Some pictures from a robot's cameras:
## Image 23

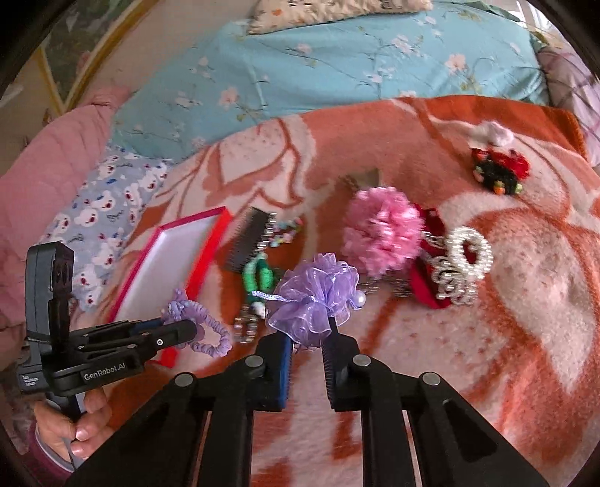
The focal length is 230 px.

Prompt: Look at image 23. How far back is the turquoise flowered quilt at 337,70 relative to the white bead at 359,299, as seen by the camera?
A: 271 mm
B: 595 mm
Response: A

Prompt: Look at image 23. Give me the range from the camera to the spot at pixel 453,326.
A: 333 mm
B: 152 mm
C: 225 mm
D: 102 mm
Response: B

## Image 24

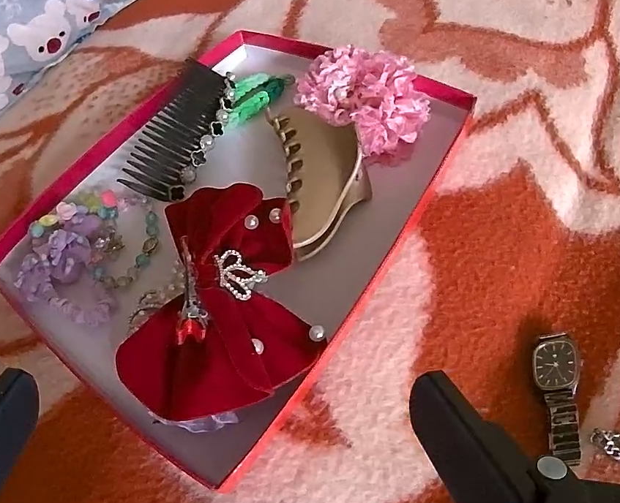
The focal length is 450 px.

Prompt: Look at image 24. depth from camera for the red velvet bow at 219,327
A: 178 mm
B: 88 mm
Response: A

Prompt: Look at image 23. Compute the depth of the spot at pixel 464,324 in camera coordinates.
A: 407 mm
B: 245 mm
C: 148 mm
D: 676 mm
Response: C

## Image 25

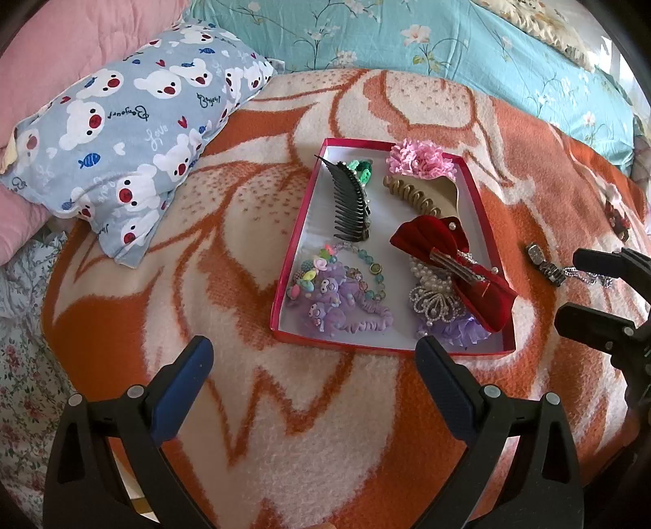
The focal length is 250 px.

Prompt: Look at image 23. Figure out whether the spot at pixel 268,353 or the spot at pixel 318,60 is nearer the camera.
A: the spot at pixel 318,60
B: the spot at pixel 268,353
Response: B

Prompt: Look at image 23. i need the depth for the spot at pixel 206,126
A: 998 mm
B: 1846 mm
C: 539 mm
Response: C

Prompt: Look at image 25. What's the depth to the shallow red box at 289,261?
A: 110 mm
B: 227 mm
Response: B

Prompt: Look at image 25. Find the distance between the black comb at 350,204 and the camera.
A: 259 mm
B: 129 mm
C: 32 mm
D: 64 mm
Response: A

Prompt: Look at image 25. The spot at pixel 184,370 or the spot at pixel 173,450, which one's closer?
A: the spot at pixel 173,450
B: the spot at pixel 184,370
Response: B

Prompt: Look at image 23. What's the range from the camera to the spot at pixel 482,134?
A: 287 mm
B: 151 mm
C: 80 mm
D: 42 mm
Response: A

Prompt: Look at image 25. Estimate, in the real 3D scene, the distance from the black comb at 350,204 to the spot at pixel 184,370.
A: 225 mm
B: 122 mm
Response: A

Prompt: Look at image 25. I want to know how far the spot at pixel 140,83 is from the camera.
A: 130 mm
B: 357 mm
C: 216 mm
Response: C

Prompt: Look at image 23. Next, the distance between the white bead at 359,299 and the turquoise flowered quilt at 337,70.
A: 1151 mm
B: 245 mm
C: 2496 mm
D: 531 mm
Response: D

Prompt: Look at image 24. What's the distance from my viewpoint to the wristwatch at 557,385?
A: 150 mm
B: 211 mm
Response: B

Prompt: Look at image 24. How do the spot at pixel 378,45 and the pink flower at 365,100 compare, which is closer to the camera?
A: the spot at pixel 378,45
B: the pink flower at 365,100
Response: B

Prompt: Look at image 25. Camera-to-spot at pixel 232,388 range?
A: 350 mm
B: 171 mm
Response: B

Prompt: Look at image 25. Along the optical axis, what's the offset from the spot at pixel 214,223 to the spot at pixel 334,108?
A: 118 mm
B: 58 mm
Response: A

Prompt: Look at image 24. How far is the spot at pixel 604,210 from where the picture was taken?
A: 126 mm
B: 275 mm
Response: B

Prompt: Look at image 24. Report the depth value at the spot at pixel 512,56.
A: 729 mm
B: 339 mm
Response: B

